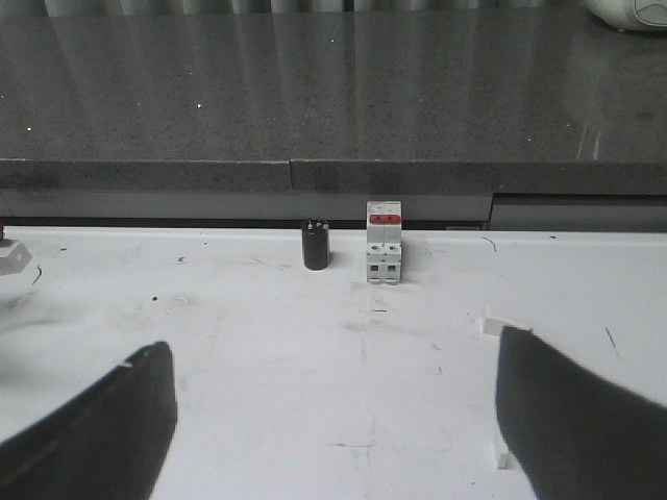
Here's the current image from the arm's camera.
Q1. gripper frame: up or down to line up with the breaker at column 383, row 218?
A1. Down.

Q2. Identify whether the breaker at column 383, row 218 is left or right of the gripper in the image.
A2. right

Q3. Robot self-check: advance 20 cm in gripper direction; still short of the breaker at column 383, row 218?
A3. Yes.

